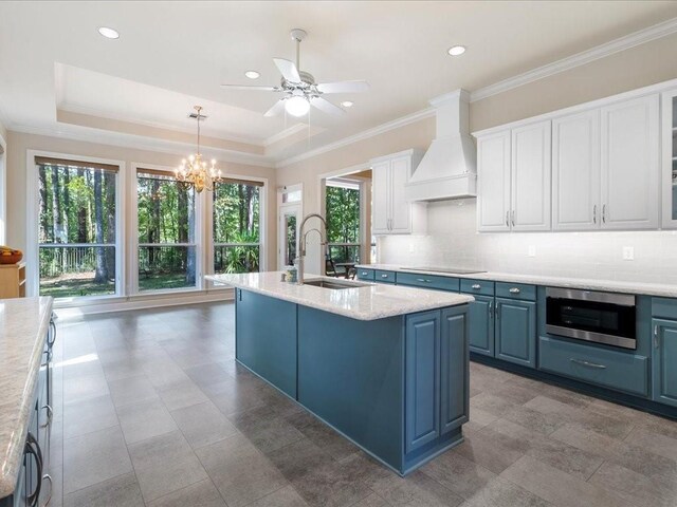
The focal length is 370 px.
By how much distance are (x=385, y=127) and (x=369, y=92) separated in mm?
1146

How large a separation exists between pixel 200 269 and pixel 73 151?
2.88 meters

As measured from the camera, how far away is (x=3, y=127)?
541 centimetres

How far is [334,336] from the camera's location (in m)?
2.51

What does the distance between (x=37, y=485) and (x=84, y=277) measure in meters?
6.25

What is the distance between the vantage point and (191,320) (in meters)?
5.79

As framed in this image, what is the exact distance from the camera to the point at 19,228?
223 inches

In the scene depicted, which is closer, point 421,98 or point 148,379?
point 148,379

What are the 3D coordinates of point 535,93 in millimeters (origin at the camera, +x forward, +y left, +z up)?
(3869, -2048, 1664)

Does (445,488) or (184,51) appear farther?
(184,51)

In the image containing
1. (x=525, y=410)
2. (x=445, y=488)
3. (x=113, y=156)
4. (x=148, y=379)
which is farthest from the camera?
(x=113, y=156)

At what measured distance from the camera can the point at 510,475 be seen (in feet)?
6.71

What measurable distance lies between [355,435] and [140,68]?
401 centimetres

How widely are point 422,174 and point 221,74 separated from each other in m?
2.53

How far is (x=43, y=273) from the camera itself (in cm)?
597

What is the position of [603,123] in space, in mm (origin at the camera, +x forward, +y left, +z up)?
(3152, -2241, 1105)

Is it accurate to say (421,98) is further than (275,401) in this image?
Yes

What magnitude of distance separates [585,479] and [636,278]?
2.02 m

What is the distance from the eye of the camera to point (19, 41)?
3.30 metres

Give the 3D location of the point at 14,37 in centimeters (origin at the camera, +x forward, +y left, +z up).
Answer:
(324, 282, 188)

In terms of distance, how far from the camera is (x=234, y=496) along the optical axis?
6.22ft

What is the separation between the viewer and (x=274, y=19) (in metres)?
3.02

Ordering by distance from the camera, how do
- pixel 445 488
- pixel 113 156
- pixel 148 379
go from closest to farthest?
pixel 445 488 → pixel 148 379 → pixel 113 156
